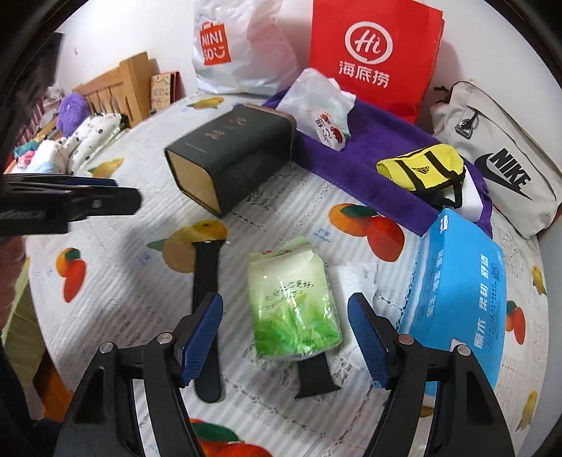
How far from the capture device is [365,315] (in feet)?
0.291

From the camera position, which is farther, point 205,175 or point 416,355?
point 205,175

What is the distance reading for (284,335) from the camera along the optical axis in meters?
0.122

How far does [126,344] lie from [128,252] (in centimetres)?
9.1

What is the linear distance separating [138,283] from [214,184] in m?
0.112

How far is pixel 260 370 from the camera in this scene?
0.131m

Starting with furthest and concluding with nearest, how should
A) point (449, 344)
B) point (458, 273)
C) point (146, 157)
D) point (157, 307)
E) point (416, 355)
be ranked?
1. point (146, 157)
2. point (157, 307)
3. point (458, 273)
4. point (449, 344)
5. point (416, 355)

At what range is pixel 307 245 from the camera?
15.6 centimetres

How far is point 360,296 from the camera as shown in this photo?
103mm

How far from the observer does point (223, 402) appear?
115mm

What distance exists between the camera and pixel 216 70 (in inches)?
12.79

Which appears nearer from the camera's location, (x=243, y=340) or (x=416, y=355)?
(x=416, y=355)

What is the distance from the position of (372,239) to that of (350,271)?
0.052 meters

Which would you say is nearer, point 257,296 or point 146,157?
point 257,296

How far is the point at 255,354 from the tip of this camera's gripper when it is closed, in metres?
0.051

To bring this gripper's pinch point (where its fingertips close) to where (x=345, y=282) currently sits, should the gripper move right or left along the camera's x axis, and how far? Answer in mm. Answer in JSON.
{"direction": "right", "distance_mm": 45}

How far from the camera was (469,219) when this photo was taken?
187mm

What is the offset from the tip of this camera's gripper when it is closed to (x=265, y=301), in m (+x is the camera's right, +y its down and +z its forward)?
(-0.013, 0.002, 0.001)

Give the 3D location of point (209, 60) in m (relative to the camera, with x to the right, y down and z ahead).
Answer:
(-0.155, -0.364, 0.307)

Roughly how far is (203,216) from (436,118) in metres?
0.433

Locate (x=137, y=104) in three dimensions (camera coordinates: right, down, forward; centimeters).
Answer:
(-61.4, -55.6, 60.7)

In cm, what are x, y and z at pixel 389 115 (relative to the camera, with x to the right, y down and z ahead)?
(18.4, -21.8, 30.5)

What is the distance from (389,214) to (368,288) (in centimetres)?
9.6

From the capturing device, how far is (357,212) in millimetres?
215

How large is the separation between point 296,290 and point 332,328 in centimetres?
3.3

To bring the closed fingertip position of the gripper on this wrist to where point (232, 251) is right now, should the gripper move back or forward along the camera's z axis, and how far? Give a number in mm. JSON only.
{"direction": "forward", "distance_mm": 55}

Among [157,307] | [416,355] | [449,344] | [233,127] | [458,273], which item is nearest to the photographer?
[416,355]
